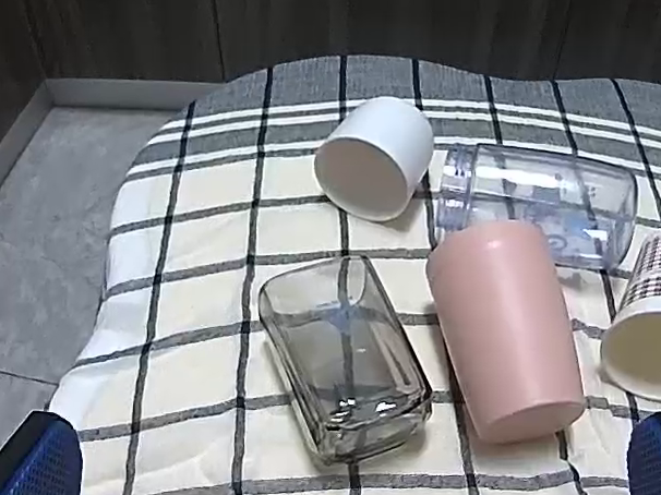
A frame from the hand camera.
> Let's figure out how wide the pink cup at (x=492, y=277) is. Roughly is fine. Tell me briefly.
Somewhere near 7 centimetres.
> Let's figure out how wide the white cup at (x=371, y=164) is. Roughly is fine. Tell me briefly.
Somewhere near 8 centimetres.
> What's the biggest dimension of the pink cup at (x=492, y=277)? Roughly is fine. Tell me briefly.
Estimated 12 centimetres.
